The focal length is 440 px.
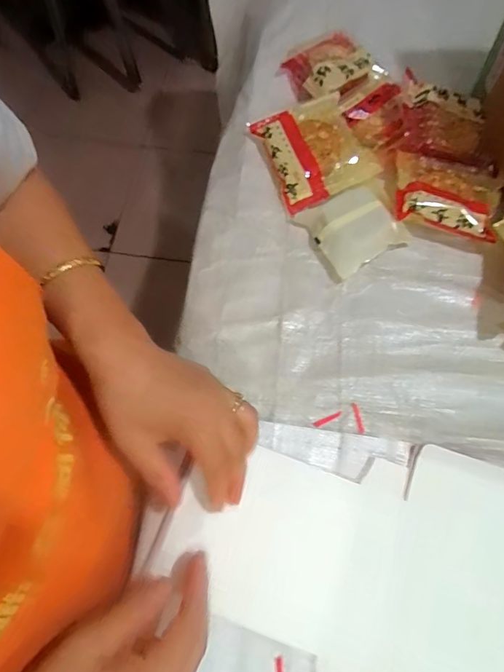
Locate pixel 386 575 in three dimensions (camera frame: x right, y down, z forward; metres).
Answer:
(0.108, 0.191, 0.361)

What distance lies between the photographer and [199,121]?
4.485 ft

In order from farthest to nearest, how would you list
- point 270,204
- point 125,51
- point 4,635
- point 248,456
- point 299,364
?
point 125,51 → point 270,204 → point 299,364 → point 248,456 → point 4,635

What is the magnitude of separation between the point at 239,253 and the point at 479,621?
15.00 inches

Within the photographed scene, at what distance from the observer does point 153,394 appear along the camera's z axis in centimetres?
32.0

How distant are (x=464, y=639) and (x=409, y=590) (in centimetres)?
4.7

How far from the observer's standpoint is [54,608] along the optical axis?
27.6 cm

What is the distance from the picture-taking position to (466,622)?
0.343 meters

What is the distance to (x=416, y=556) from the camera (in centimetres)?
36.3

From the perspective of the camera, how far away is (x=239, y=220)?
19.20 inches

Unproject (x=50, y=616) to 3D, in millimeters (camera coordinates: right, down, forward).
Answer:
(-121, 169, 275)

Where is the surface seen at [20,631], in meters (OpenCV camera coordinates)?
(-0.133, 0.168, 0.261)

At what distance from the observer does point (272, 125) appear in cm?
50.6

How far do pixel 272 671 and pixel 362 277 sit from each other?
0.347 m

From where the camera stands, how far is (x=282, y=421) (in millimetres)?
404

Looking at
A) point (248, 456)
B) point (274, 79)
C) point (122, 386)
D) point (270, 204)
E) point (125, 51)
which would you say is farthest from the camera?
point (125, 51)

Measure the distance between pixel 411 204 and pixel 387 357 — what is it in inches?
6.48

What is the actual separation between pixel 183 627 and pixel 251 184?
42.7 centimetres

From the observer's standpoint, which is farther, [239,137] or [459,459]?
[239,137]

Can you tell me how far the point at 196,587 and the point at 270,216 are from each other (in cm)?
36.7

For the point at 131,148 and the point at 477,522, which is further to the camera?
the point at 131,148

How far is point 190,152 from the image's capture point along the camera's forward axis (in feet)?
4.485
